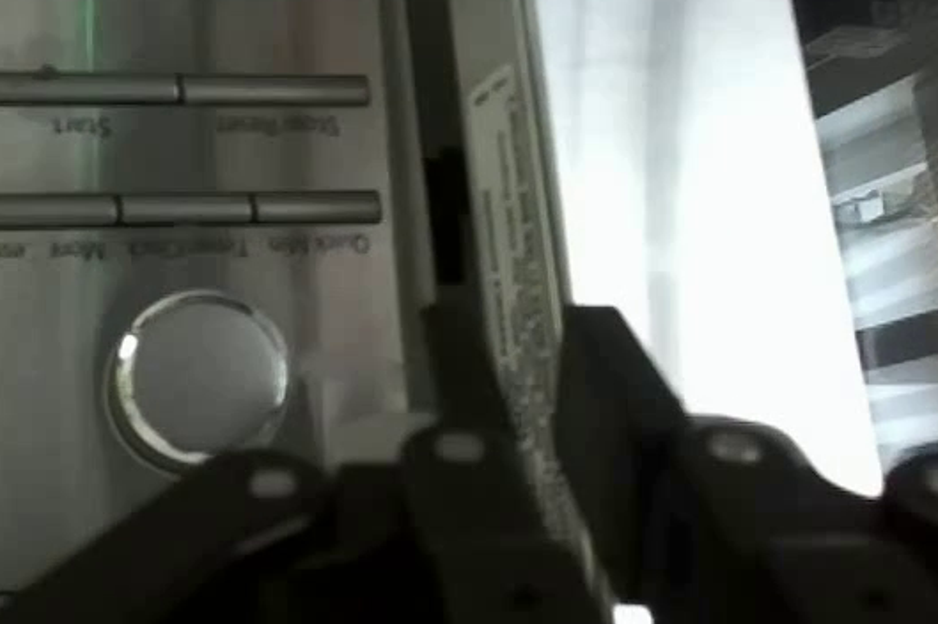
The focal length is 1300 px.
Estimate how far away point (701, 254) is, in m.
0.20
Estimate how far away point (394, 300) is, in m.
0.22
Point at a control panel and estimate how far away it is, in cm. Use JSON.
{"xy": [185, 13], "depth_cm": 22.9}
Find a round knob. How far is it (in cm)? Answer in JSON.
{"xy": [203, 374], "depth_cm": 20.2}
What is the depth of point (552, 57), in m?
0.20
